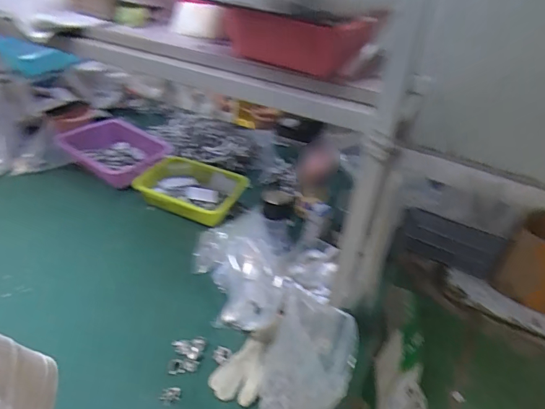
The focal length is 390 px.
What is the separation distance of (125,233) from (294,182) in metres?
0.491

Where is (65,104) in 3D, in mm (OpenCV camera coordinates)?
(-671, -324, 1262)

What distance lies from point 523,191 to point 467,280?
0.484 m

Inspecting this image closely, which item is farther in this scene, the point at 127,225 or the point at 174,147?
the point at 174,147

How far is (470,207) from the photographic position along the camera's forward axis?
1.923 m

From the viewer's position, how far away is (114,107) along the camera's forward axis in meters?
1.430

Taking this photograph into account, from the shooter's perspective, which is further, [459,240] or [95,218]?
[459,240]

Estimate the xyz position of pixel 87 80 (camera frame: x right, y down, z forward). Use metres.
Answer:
(-0.651, -0.436, 1.367)

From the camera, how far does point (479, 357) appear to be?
162.2 centimetres

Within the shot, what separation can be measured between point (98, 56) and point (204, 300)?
0.506 m

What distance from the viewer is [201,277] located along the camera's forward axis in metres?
0.875

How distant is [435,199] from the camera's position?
1.914 m

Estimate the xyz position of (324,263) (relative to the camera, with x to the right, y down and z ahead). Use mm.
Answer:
(118, 135, 889)

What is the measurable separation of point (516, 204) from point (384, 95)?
1638 millimetres

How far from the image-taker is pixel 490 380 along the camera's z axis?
1.555m

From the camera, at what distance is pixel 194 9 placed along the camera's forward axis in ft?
2.053

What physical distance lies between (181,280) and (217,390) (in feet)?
0.960

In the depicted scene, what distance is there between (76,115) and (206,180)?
0.478 m

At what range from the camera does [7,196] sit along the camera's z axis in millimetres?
1079

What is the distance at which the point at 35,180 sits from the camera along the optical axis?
43.39 inches

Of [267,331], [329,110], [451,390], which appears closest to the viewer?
[329,110]

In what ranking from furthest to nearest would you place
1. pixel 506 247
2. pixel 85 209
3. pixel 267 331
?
pixel 506 247, pixel 85 209, pixel 267 331

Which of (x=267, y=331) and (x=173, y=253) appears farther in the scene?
(x=173, y=253)
